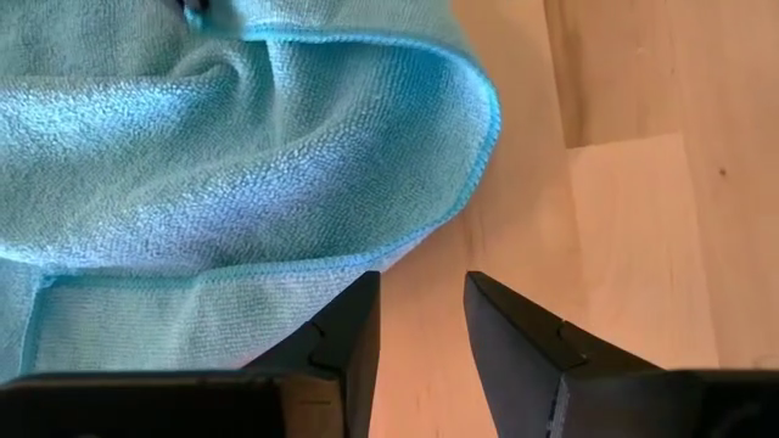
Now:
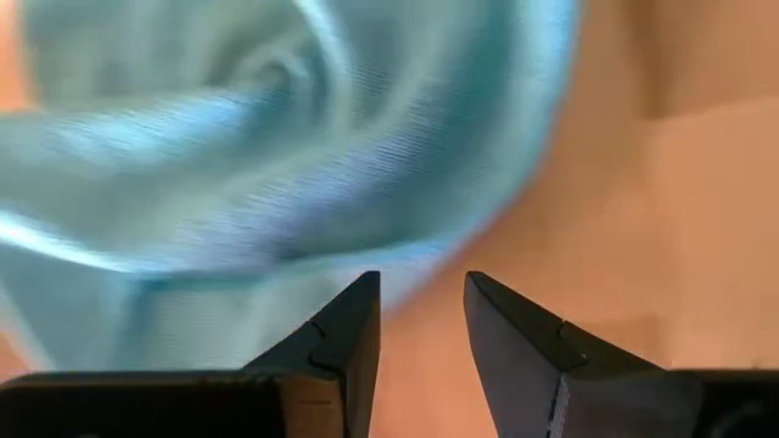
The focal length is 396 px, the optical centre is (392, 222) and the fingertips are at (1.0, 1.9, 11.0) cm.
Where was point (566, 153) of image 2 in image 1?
[493, 173]
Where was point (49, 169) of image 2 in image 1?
out of view
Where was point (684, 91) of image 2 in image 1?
[600, 126]
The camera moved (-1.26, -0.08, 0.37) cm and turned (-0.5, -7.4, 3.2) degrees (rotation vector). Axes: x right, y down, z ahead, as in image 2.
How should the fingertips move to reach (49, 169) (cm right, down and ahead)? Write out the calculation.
Match in image 1: out of view, so can't triangulate
Depth: about 16.4 cm
Right of the camera: about -14.5 cm
Down from the camera: about -2.2 cm
From the fingertips = (right, down, depth) - fingertips = (-14.5, -2.2, 16.4) - (1.0, 1.9, 11.0) = (-15.5, -4.1, 5.4) cm
Between the fingers? no
